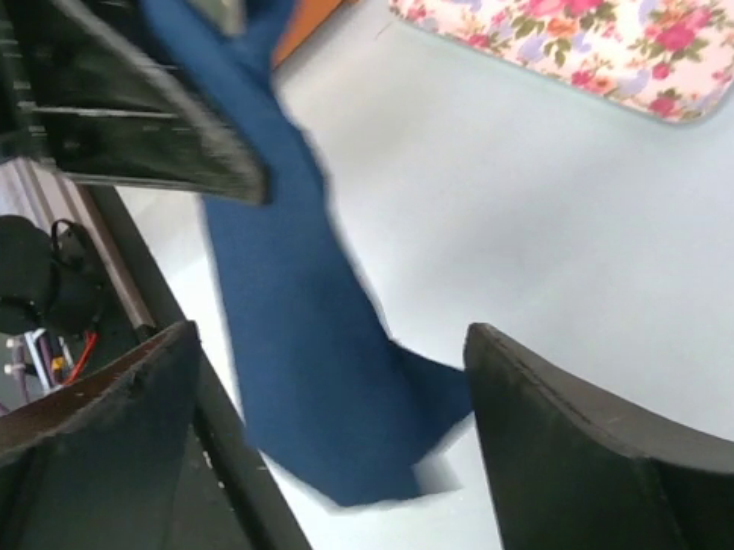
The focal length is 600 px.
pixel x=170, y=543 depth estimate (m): 0.475
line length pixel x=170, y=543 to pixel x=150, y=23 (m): 0.436
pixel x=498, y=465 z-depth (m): 0.123
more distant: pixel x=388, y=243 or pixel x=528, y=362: pixel x=388, y=243
